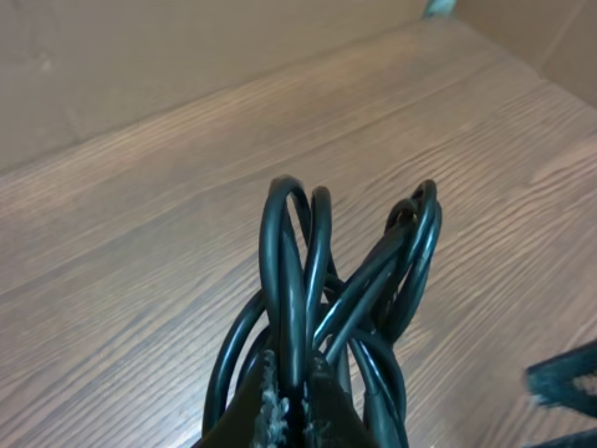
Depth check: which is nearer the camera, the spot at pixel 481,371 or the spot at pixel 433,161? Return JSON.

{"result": "spot at pixel 481,371"}

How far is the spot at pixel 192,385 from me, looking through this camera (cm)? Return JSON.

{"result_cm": 36.9}

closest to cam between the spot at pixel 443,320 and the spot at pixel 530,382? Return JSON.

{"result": "spot at pixel 530,382"}

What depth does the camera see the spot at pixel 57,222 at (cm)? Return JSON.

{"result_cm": 45.0}

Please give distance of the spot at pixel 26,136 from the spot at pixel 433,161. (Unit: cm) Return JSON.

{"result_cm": 51.8}

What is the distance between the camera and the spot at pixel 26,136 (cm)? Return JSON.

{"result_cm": 47.2}

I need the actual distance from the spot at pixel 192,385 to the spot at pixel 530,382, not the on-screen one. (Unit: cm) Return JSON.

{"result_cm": 27.6}

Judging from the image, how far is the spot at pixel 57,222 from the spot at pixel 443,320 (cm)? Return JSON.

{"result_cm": 43.8}

